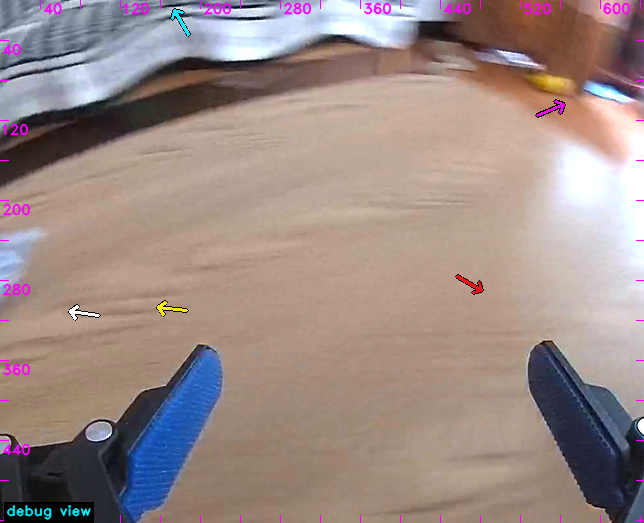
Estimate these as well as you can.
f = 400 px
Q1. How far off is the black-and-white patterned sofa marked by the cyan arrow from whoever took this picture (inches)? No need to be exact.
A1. That's 29 inches.

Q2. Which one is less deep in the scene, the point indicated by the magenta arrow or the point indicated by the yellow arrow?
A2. Closer: the point indicated by the yellow arrow

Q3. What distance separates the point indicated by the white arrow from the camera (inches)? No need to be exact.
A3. The depth is 9 inches.

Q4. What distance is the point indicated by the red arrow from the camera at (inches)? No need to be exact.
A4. About 9 inches from the camera.

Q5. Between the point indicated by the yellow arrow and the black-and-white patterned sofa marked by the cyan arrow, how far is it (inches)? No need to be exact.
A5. Roughly 32 inches in a straight line.

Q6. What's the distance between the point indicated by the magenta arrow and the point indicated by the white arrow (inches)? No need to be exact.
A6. Looks like 73 inches.

